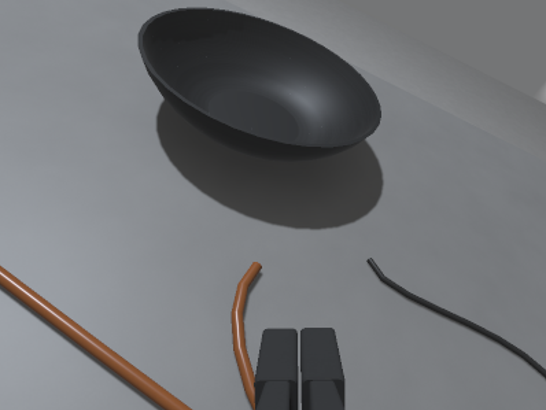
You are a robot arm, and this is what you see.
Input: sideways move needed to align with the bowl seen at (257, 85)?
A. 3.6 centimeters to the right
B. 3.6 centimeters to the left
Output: B
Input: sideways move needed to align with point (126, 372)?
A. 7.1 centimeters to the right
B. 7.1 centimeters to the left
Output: B
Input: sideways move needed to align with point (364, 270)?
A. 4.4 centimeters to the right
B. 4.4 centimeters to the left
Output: A
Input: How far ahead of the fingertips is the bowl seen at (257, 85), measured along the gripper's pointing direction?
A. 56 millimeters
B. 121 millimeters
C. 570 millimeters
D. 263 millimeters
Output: D
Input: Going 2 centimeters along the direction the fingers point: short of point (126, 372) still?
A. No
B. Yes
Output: B
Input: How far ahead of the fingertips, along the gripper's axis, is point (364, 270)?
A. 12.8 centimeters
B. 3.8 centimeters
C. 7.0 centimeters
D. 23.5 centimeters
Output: A
